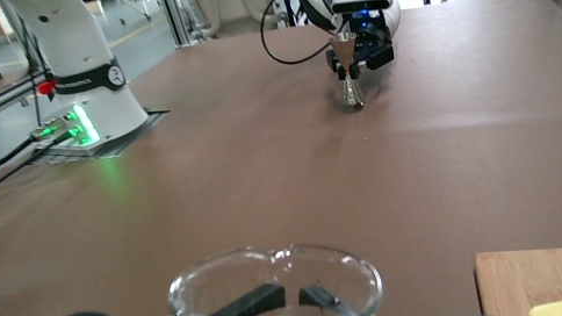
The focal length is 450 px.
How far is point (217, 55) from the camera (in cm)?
133.3
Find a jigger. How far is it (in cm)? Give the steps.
Position in the image: (343, 42)
Edge pixels: (342, 31), (351, 106)
Apparent size = sqrt((351 - 342)^2 + (106 - 31)^2) = 76 px
True size ≈ 13.3 cm
Distance = focal length * true size / apparent size = 450 * 13.3 / 76 = 78.8 cm
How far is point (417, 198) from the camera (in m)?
0.550
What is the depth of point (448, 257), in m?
0.455
